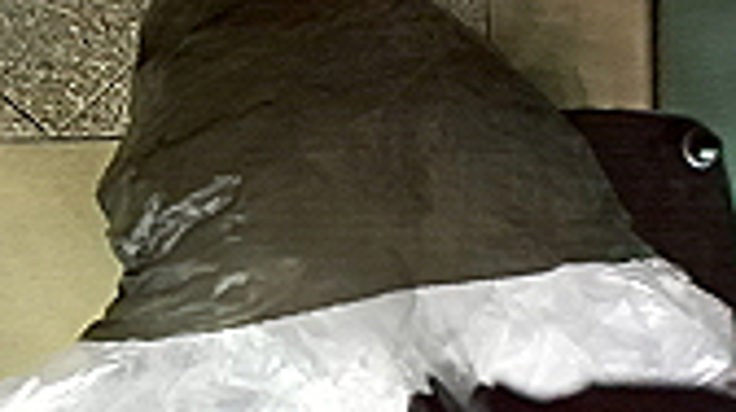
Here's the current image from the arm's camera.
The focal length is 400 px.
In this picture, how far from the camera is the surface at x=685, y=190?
50.1 cm
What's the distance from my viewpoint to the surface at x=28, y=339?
58.7 cm
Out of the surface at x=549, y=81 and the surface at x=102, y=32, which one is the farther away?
the surface at x=549, y=81
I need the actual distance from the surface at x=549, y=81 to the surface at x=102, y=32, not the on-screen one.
77.9 cm
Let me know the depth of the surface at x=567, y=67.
81.2 cm
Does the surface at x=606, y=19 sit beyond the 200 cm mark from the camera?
no
